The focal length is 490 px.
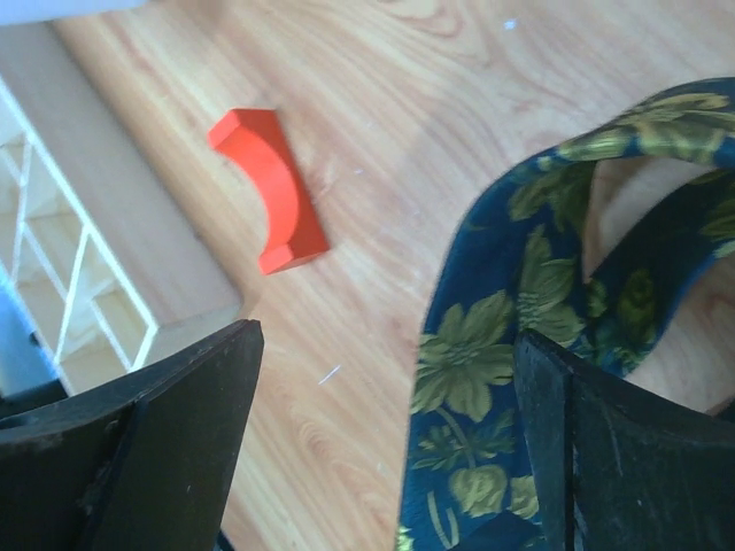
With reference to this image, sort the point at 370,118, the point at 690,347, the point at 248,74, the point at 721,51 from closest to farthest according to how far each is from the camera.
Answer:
the point at 721,51
the point at 690,347
the point at 370,118
the point at 248,74

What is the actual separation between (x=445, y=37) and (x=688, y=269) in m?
0.116

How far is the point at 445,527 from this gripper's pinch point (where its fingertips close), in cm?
6.5

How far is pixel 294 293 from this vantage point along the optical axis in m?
0.269

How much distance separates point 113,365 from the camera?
0.395 metres

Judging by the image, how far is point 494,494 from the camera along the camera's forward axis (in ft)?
0.534

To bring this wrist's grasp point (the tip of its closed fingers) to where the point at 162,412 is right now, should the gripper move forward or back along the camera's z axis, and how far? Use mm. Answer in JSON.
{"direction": "back", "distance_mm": 57}

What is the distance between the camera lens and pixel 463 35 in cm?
17.5

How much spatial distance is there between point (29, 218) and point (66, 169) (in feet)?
0.274

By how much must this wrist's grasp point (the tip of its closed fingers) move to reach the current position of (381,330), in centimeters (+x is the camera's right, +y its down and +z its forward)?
(0.2, 0.9, 8.5)

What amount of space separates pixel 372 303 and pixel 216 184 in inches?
4.96

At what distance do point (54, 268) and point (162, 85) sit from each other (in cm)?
14.4

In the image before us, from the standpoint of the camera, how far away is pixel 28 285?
1.322 ft

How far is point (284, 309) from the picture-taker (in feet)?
0.912

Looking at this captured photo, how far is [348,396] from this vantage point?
26.0cm

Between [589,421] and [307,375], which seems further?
[307,375]

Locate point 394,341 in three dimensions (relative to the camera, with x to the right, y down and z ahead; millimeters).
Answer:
(13, 31, 230)

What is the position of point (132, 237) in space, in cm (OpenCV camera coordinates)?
(-13.4, -2.2, 29.2)

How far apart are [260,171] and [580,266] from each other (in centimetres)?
15.7

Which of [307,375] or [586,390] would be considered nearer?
[586,390]

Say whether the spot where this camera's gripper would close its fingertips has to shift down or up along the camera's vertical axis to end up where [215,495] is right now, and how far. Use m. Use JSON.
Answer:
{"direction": "down", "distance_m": 0.034}

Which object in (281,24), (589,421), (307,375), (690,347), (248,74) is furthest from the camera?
(307,375)

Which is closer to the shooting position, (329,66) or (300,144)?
(329,66)

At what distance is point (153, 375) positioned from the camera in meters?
0.103

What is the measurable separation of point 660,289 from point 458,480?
0.279ft

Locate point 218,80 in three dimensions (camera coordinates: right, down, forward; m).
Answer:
(-0.079, -0.105, 0.270)

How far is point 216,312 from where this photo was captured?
0.290 m
